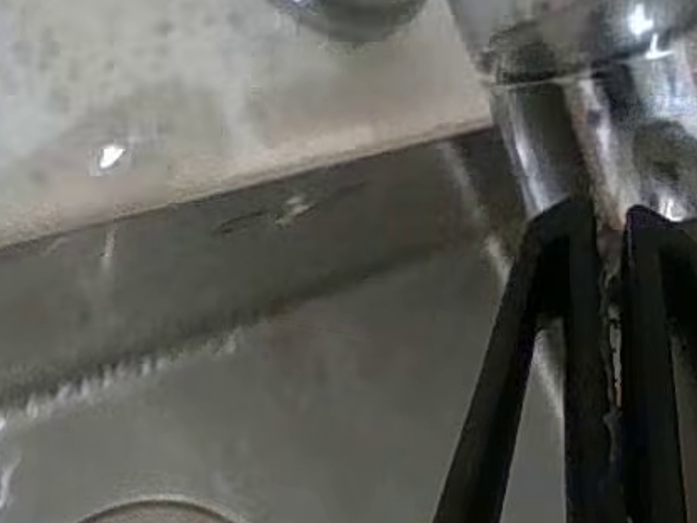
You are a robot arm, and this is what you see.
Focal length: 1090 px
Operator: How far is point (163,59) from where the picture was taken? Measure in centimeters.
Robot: 20.8 centimeters.
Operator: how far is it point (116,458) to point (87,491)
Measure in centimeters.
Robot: 1.6 centimeters.
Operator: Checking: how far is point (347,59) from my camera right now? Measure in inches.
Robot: 9.3 inches.
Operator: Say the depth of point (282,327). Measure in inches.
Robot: 18.0 inches.
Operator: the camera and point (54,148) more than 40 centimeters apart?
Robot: No.
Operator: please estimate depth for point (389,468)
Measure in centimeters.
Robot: 47.2 centimeters.
